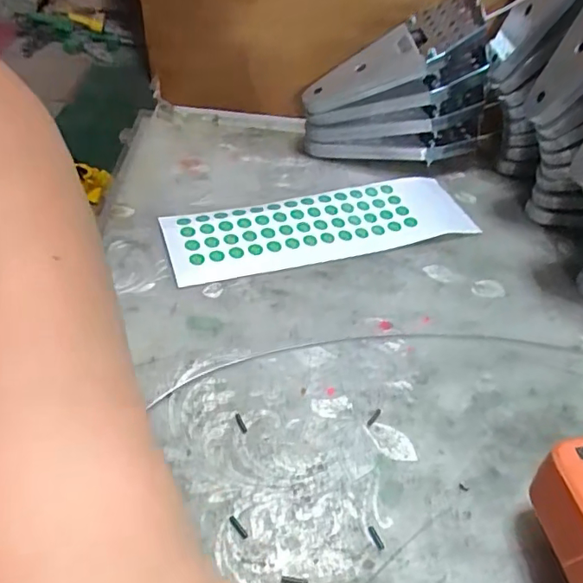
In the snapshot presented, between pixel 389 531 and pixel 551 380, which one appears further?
pixel 551 380

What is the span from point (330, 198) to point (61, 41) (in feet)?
8.281

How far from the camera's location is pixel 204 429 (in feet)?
0.836

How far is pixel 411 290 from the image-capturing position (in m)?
0.340

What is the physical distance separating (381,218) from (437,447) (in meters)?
0.179

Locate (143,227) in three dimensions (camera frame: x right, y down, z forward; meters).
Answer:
(-0.100, -0.044, 0.354)

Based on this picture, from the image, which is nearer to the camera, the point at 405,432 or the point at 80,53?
the point at 405,432

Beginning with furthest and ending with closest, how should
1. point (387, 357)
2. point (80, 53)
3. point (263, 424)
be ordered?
point (80, 53) > point (387, 357) > point (263, 424)

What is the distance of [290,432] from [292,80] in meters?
0.329

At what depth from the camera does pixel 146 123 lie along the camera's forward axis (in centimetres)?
44.7

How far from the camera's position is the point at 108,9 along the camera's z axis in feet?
7.477

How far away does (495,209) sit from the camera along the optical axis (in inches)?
16.21

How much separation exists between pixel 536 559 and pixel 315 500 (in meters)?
0.098

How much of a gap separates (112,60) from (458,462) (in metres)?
2.551

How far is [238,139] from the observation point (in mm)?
440

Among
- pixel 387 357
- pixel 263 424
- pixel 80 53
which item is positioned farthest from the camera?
pixel 80 53

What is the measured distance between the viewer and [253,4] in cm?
40.6

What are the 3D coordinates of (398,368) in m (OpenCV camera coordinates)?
(0.059, 0.043, 0.291)

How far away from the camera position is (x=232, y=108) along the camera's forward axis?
1.605ft

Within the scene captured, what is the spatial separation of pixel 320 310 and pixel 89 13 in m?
2.548

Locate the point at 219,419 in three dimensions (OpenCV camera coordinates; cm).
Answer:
(-3.6, 6.4, 25.9)

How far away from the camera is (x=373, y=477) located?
24.7 centimetres

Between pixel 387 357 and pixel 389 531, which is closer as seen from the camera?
pixel 389 531
